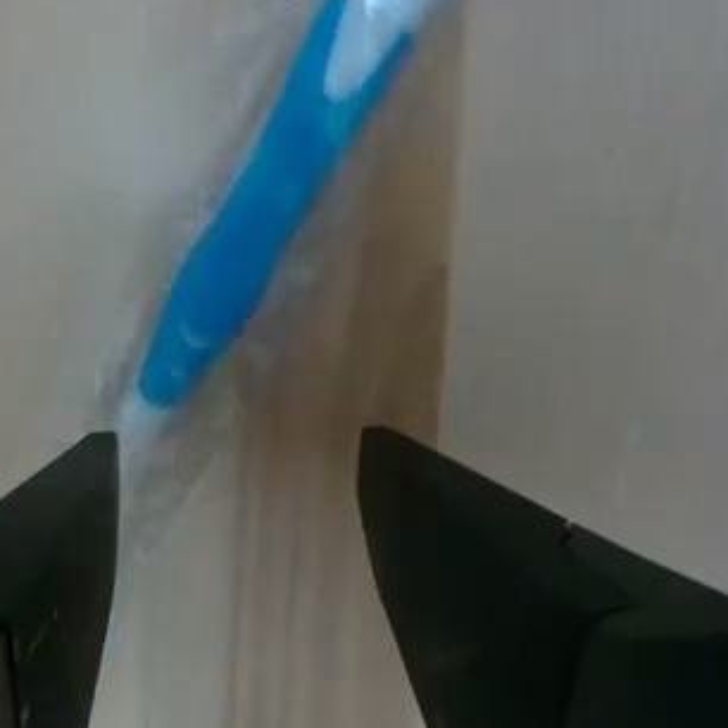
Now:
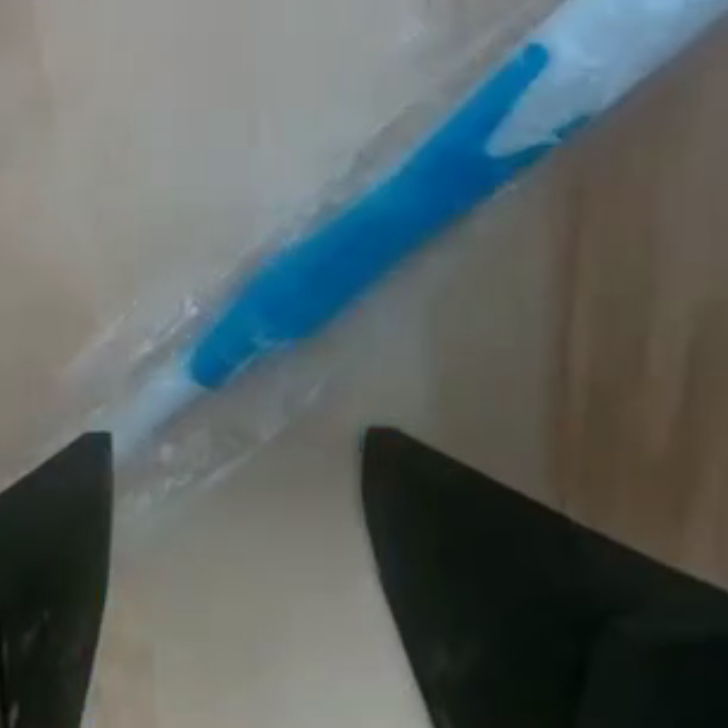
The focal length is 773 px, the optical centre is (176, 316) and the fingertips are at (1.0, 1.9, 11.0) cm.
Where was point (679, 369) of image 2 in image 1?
[356, 290]
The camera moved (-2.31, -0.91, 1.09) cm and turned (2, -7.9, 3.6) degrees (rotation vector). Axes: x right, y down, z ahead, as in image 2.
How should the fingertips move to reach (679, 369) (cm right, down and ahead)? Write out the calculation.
Match in image 1: (356, 290)
Lens distortion: small
With the camera's turn undone = (356, 290) rotated by (-2, 7.9, -3.6) degrees = (471, 301)
Parallax in x = 471 - 679 = -208 px
Pixels from centre = 471 - 176 = 295 px
Depth = (focal length · move right - pixels from centre · move ahead) / parallax = (773 · (-2.31) - 295 · 1.09) / (-208) = (-1785.63 - 321.55) / (-208) = -2107.18 / (-208) = 10.1 cm
Right of the camera = (x - centre x) · depth / focal length = (679 - 176) · 10.1 / 773 = 6.6 cm
Down from the camera = (y - centre y) · depth / focal length = (369 - 316) · 10.1 / 773 = 0.7 cm
From the fingertips = (right, down, depth) - fingertips = (6.6, 0.7, 10.1) - (1.0, 1.9, 11.0) = (5.6, -1.2, -0.9) cm
Between the fingers? no
